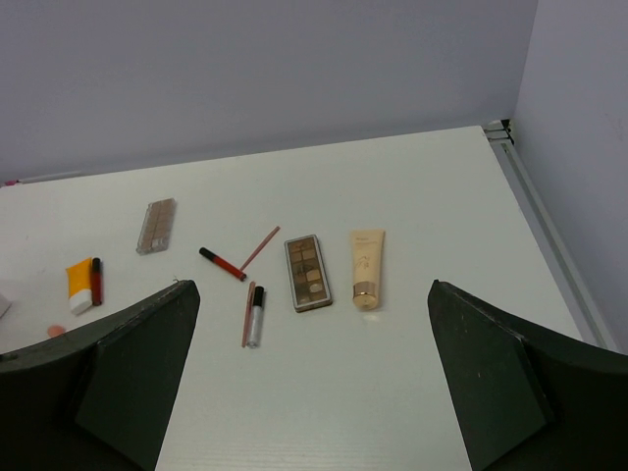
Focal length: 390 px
> If a person has spotted the black cap seen at (258, 296), is looking rightward in the picture the right advice for finding the beige tube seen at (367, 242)?
Yes.
> To approach the black cap seen at (258, 296) from the side facing the beige tube, do I come in from the left or right, in the camera view?
Right.
